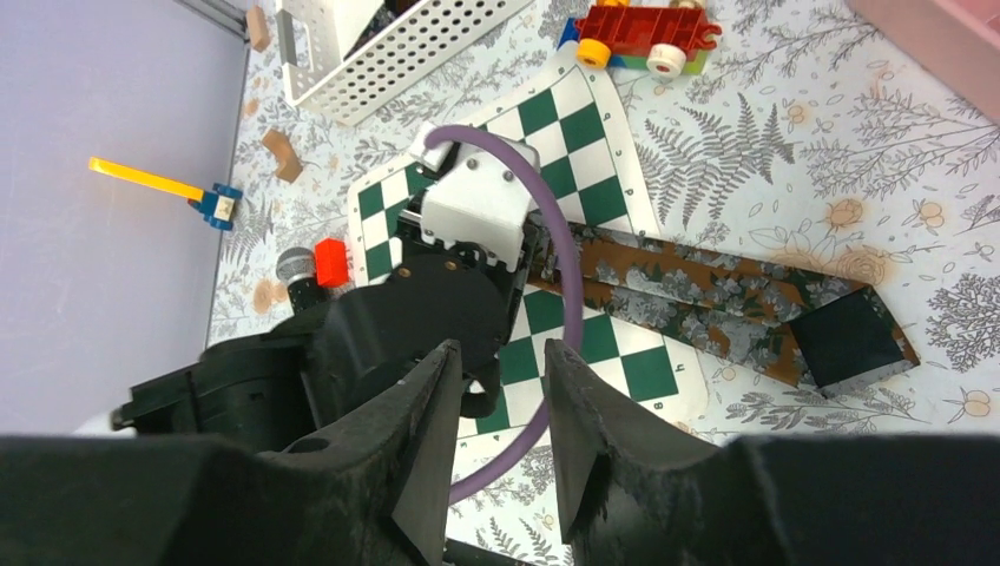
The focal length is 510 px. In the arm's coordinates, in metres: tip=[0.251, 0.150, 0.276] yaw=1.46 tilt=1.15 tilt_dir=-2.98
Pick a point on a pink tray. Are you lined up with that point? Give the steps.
Pink tray: at (946, 30)
Where the gripper would land if it went straight down: (702, 374)
Gap right in the picture: about 0.155 m
Gap up in the picture: about 0.179 m
Picture right, in the arm's axes = (cos(yaw), sin(yaw)) = (cos(1.46), sin(1.46)) = (0.111, 0.994)
Picture up, in the arm's axes = (-sin(yaw), cos(yaw)) = (-0.994, 0.111)
Move = gap right * picture right + gap up * picture up = 0.155 * (0.111, 0.994) + 0.179 * (-0.994, 0.111) = (-0.161, 0.174) m
New position = tip + move = (0.251, 0.150) + (-0.161, 0.174) = (0.090, 0.324) m
Distance to move = sqrt((-0.161)^2 + 0.174^2) = 0.237 m
Lined up (within 0.02 m)? 0.237 >= 0.02, so no
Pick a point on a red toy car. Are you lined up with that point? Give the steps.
Red toy car: at (660, 34)
Where the gripper would land if it went straight down: (702, 374)
Gap right in the picture: about 0.001 m
Gap up in the picture: about 0.255 m
Picture right, in the arm's axes = (cos(yaw), sin(yaw)) = (cos(1.46), sin(1.46)) = (0.111, 0.994)
Picture up, in the arm's axes = (-sin(yaw), cos(yaw)) = (-0.994, 0.111)
Move = gap right * picture right + gap up * picture up = 0.001 * (0.111, 0.994) + 0.255 * (-0.994, 0.111) = (-0.253, 0.029) m
New position = tip + move = (0.251, 0.150) + (-0.253, 0.029) = (-0.002, 0.179) m
Distance to move = sqrt((-0.253)^2 + 0.029^2) = 0.255 m
Lined up (within 0.02 m)? 0.255 >= 0.02, so no
